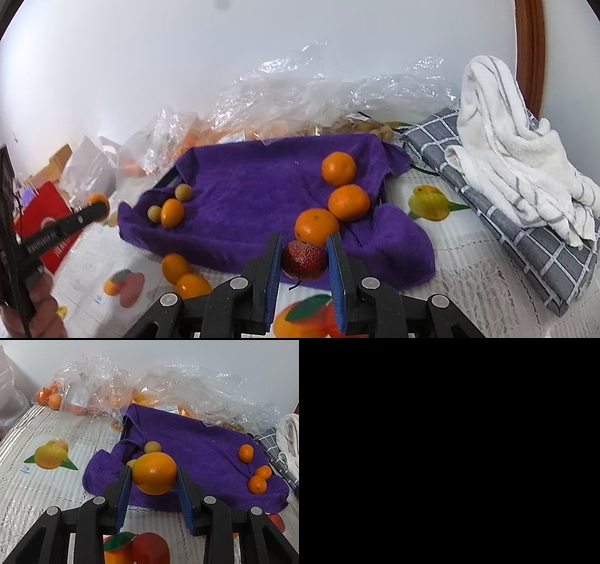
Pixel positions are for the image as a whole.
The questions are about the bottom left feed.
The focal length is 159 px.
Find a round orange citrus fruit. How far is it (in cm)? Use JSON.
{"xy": [154, 473], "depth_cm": 11.0}
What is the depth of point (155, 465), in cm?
11.2
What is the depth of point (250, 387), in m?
0.45
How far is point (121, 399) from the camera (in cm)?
32.1
